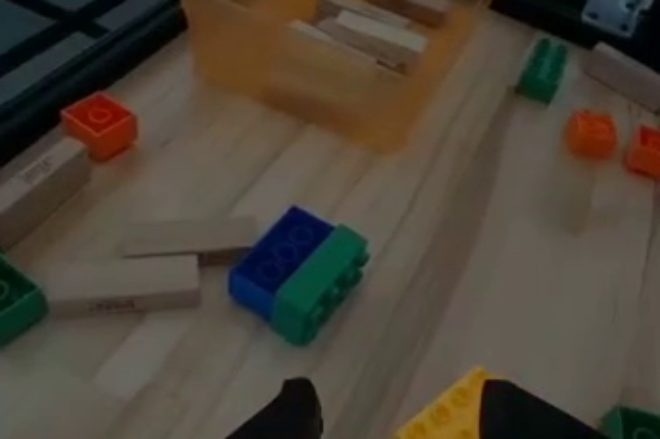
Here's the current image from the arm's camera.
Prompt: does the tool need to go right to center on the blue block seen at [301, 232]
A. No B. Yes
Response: A.

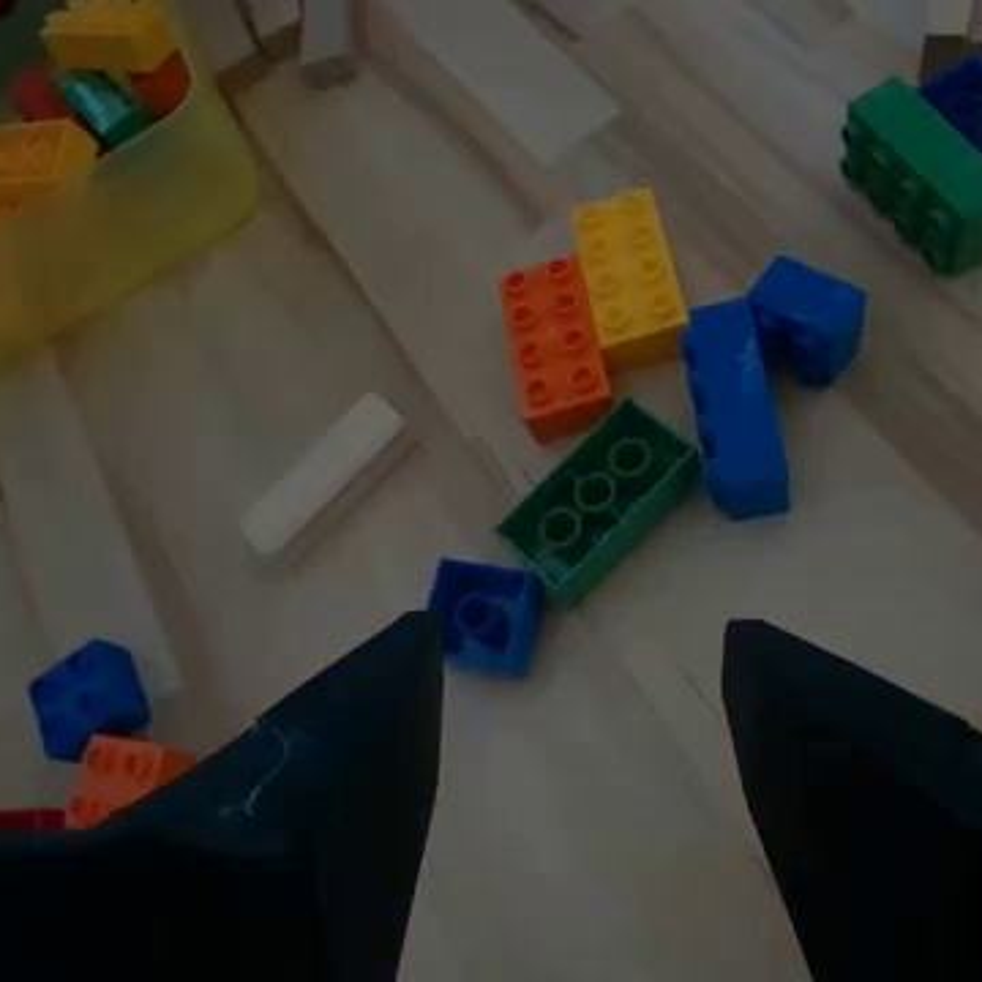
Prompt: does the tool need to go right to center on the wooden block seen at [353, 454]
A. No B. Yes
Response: A.

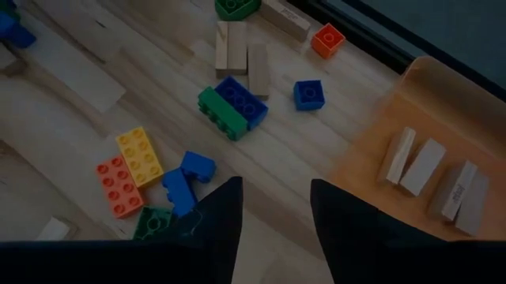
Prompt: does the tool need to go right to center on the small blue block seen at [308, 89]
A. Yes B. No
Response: A.

